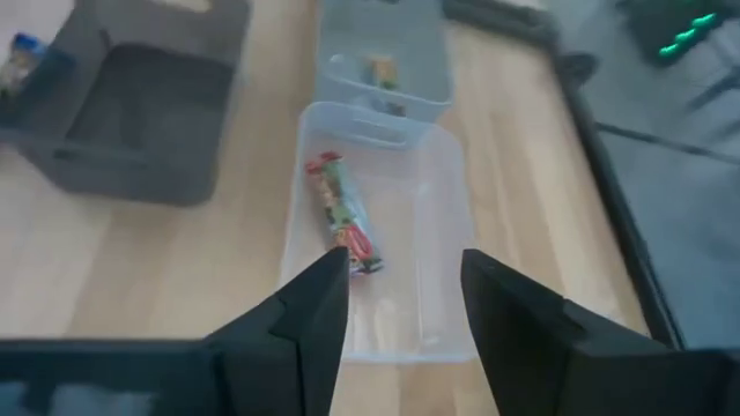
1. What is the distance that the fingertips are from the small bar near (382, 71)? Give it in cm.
around 38.5 cm
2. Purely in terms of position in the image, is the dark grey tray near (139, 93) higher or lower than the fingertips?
higher
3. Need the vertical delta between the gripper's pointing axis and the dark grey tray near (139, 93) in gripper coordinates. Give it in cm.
up 3.5 cm
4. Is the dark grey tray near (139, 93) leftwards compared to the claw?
yes
